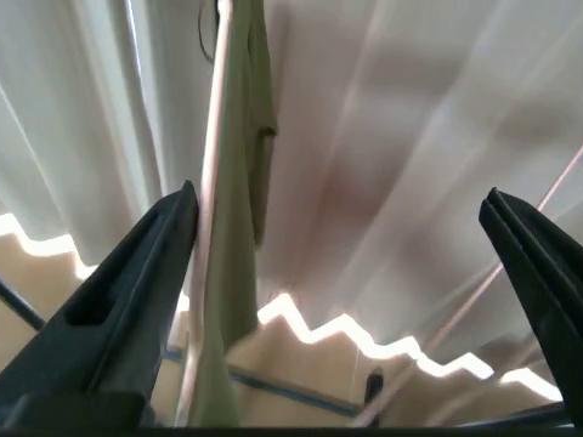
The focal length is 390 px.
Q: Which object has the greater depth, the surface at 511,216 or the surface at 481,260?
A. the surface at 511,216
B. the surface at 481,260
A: B. the surface at 481,260
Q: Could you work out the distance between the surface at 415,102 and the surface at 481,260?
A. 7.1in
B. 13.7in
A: B. 13.7in
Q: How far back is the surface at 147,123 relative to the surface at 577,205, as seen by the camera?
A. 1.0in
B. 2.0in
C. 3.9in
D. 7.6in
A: C. 3.9in
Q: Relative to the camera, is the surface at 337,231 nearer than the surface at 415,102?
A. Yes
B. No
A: B. No
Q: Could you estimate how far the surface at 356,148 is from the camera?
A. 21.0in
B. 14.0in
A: A. 21.0in
